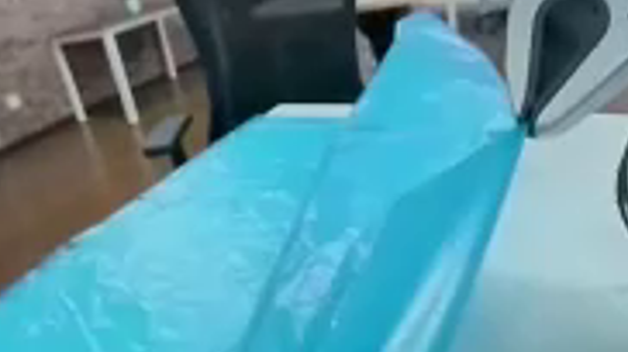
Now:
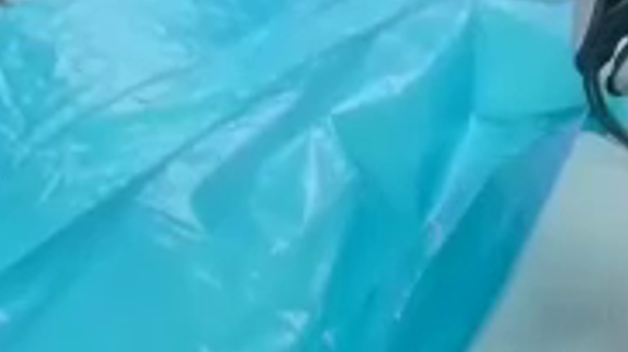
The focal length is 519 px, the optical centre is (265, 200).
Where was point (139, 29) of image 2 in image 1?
[216, 260]
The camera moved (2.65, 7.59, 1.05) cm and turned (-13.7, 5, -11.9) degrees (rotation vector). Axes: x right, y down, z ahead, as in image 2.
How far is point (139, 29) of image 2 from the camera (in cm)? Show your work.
Match in image 1: (216, 260)
Lens distortion: too large to triangulate
Estimated depth ≈ 40.9 cm
